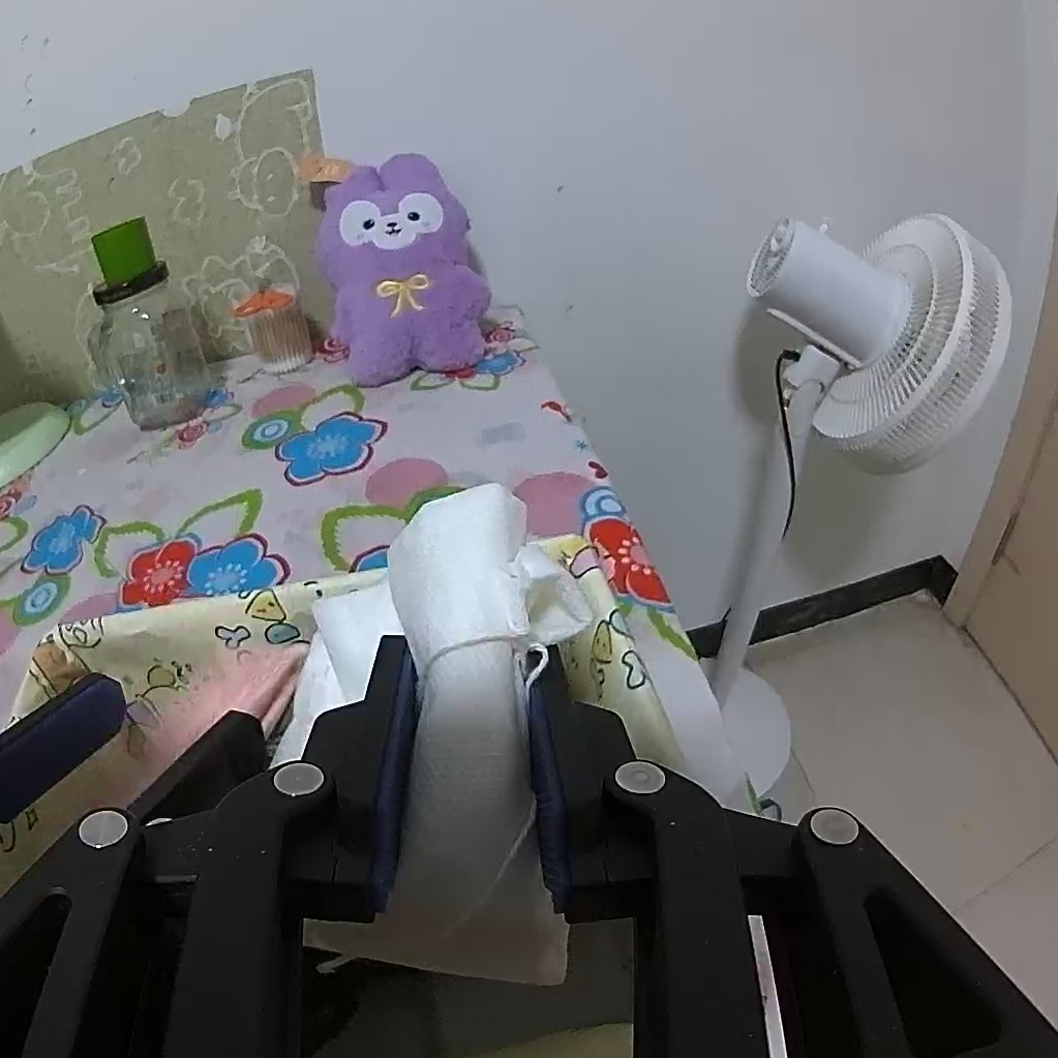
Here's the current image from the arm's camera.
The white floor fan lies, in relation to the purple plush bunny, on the right side of it in the image.
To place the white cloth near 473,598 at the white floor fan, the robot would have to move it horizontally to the right in the image.
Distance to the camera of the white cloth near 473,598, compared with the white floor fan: closer.
